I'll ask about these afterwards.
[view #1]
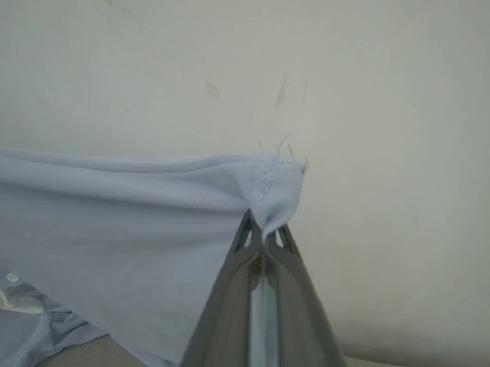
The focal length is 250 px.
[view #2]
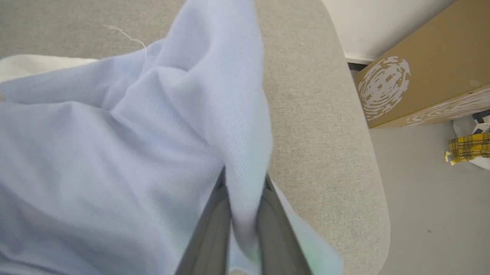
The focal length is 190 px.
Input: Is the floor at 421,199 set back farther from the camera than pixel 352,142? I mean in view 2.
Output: Yes
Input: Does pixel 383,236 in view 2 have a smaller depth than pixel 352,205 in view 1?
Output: Yes
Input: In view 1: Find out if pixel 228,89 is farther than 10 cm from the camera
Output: Yes
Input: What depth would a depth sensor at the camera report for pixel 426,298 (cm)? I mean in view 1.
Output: ~33.6 cm
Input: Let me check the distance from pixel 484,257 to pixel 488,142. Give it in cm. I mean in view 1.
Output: ~15.8 cm
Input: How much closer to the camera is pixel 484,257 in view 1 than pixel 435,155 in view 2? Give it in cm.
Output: 49.9 cm
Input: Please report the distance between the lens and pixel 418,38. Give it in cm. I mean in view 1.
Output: ~19.4 cm
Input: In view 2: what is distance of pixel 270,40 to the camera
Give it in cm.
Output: ~24.8 cm
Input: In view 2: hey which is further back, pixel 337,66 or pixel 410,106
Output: Pixel 410,106
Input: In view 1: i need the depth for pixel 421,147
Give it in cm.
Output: ~22.7 cm
